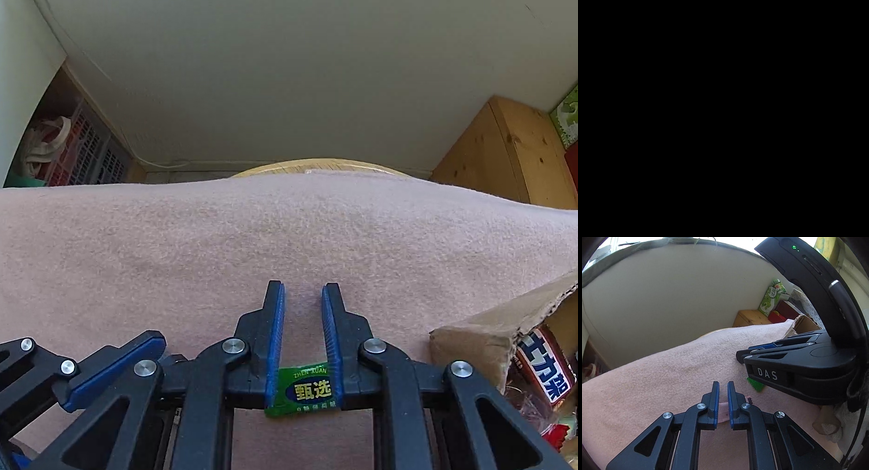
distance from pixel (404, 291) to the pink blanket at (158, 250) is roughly 4.8 inches
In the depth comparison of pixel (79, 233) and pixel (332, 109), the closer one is pixel (79, 233).
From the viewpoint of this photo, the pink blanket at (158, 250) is 5.3 inches away.
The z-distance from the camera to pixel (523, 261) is 5.3 inches.
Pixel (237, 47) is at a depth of 16.0 inches.
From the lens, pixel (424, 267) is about 5.1 inches away.
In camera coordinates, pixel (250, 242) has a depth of 5.3 inches.
